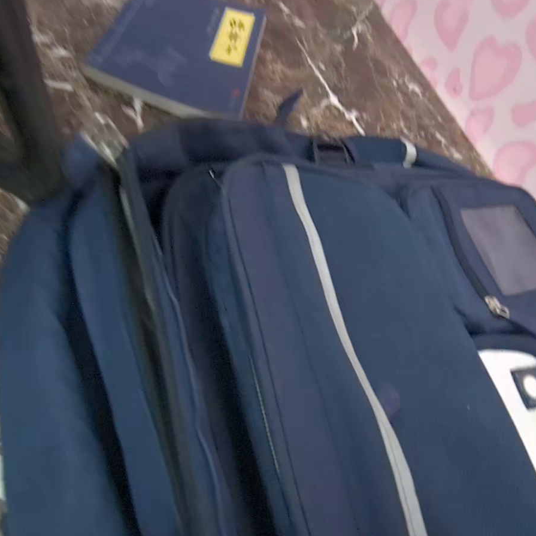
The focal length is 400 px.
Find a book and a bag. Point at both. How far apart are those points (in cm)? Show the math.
Book: pixel (175, 54), depth: about 36.3 cm
Bag: pixel (347, 368), depth: about 18.5 cm
Difference across the image: about 27.1 cm
Depth difference = 36.3 - 18.5 = 17.8 cm
Straight-line distance = sqrt(difference across the image^2 + depth difference^2) = sqrt(27.1^2 + 17.8^2) = 32.4 cm
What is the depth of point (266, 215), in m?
0.209
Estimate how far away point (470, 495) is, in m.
0.186
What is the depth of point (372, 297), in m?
0.221
